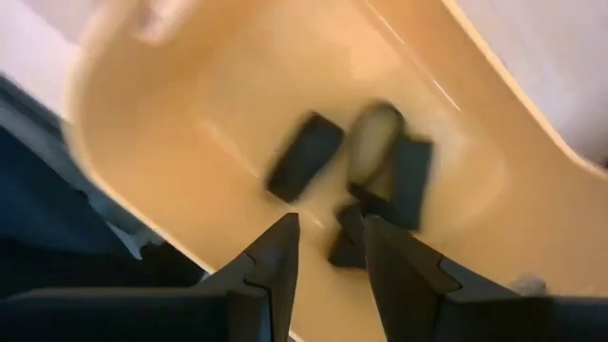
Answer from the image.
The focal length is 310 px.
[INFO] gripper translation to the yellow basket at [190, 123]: 77 mm left, 20 mm up, 79 mm forward
